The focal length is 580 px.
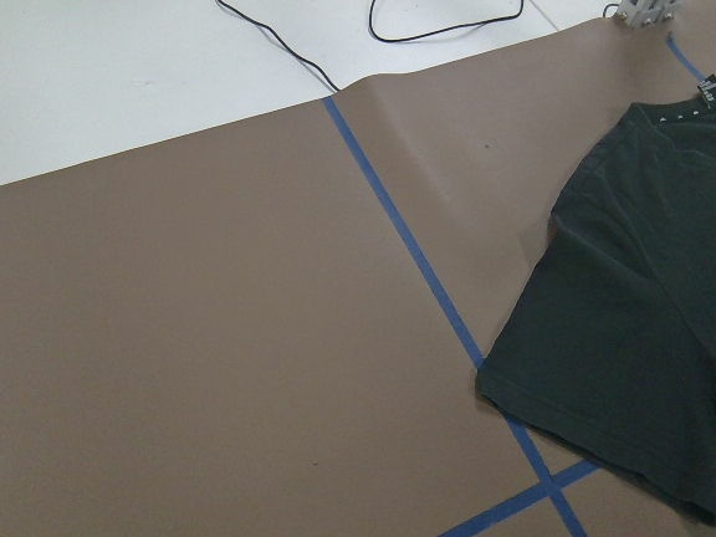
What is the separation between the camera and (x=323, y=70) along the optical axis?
747 mm

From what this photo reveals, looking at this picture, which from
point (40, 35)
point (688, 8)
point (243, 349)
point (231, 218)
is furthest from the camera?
point (40, 35)

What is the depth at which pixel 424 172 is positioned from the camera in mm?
535

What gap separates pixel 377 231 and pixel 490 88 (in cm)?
21.8

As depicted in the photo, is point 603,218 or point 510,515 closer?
point 510,515

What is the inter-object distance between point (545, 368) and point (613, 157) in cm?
23.4

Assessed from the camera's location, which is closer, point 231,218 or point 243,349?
point 243,349

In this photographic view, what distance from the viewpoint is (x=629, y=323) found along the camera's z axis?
46.7 cm

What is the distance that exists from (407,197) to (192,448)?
27.3 cm

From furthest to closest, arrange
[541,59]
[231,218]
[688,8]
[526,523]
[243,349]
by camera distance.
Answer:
1. [688,8]
2. [541,59]
3. [231,218]
4. [243,349]
5. [526,523]

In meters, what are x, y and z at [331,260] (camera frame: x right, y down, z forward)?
(-0.022, -0.007, 0.482)

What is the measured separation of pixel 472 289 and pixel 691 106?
13.23 inches

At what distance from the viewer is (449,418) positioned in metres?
0.422

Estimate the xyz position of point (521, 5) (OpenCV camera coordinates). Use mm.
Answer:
(241, -387, 846)

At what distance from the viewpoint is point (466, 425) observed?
16.56 inches

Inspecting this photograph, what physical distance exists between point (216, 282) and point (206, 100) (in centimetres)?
33.1

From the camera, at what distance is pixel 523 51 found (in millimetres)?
627

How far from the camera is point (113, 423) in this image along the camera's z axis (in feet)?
1.326

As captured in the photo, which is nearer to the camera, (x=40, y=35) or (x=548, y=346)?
(x=548, y=346)

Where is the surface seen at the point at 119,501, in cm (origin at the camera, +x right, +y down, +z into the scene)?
(-15.6, 15.3, 38.0)

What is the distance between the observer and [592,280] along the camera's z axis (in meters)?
0.482

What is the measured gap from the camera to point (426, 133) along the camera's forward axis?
1.833 feet

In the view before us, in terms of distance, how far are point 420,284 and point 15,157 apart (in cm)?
48.0
